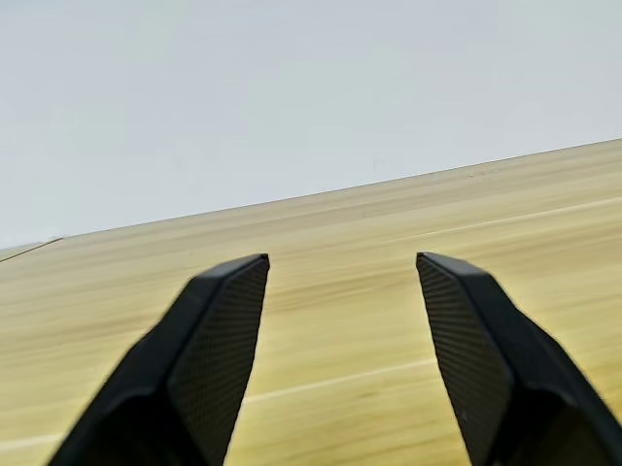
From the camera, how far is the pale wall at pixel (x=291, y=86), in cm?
51.2cm or so.
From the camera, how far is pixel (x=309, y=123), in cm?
53.4cm or so.
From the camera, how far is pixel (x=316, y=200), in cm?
56.3cm or so.
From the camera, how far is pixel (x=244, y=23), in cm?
47.7cm or so.
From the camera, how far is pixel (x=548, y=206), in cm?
35.6cm or so.
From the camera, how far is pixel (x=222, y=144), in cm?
53.8cm or so.
